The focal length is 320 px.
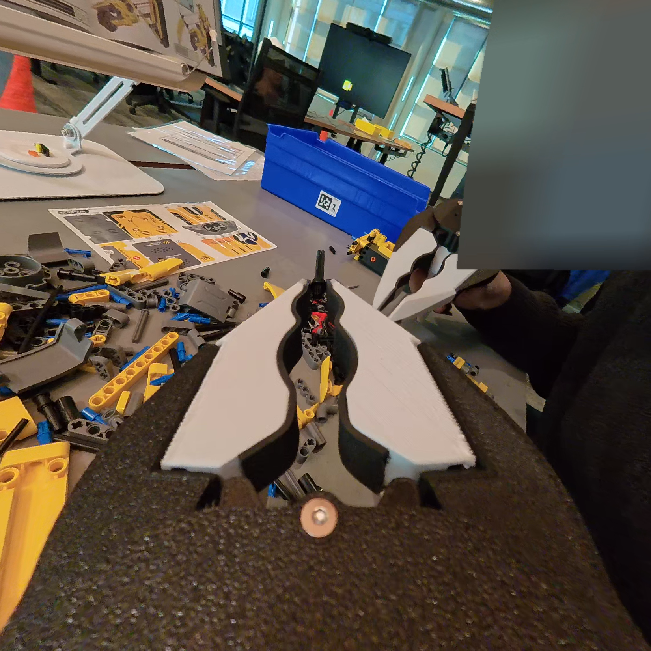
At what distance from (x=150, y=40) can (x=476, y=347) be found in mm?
484

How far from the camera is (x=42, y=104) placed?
7.981 feet

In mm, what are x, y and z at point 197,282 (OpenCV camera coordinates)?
(-103, -35, 254)

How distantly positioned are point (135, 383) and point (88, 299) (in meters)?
0.078

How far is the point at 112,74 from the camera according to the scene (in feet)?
0.938

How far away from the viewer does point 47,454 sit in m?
0.143

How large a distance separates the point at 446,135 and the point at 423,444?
212.6cm

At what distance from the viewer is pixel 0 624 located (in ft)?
0.353

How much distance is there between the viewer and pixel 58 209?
296mm

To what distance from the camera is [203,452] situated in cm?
6.6

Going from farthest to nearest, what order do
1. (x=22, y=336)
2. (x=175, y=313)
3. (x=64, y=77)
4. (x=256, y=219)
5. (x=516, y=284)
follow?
1. (x=64, y=77)
2. (x=256, y=219)
3. (x=516, y=284)
4. (x=175, y=313)
5. (x=22, y=336)

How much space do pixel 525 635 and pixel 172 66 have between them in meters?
0.458

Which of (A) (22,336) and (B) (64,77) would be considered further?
(B) (64,77)

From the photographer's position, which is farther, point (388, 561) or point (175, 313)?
point (175, 313)

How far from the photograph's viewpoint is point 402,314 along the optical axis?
10.05 inches

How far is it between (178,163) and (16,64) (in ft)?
8.041

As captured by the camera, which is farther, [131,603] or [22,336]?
[22,336]

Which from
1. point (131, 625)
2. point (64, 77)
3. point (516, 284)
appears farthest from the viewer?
point (64, 77)

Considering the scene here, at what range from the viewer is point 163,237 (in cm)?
32.9

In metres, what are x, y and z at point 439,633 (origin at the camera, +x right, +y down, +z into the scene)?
(0.015, 0.039, 0.042)

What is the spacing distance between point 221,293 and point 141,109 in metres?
4.401

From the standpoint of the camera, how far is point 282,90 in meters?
1.892

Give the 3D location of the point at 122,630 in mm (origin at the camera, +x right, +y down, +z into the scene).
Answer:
(-26, 39, 42)
